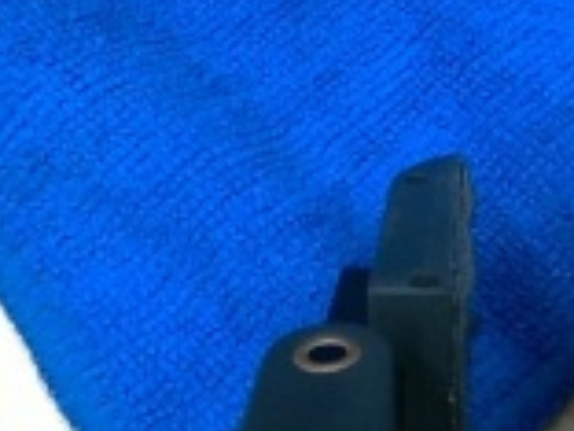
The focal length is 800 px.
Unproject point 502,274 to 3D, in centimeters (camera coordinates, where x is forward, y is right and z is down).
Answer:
(9.3, 2.5, 0.7)

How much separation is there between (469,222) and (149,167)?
41 mm

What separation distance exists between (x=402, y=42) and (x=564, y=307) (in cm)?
4.2

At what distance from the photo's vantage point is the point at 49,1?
11.8 cm

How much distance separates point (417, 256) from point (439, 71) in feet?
0.130

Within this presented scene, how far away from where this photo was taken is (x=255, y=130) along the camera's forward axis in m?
0.104

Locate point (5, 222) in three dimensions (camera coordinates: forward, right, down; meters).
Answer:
(0.105, -0.032, 0.001)

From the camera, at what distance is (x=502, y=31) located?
107mm

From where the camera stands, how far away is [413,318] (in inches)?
2.71

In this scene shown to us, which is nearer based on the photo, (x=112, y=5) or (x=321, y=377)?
(x=321, y=377)

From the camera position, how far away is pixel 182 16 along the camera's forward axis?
11.4cm

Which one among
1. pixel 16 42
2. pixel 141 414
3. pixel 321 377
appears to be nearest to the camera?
pixel 321 377

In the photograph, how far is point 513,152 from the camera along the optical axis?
97 millimetres

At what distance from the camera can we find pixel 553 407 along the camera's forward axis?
8.8 cm

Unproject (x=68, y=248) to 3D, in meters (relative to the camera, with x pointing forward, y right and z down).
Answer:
(0.103, -0.025, 0.004)

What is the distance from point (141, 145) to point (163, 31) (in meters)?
0.018

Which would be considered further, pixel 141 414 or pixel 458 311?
pixel 141 414

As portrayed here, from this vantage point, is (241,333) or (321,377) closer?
(321,377)

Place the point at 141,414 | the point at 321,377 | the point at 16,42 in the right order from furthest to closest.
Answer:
1. the point at 16,42
2. the point at 141,414
3. the point at 321,377

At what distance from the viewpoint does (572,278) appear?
0.298 feet

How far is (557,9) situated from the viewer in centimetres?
10.8

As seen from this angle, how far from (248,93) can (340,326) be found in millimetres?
45
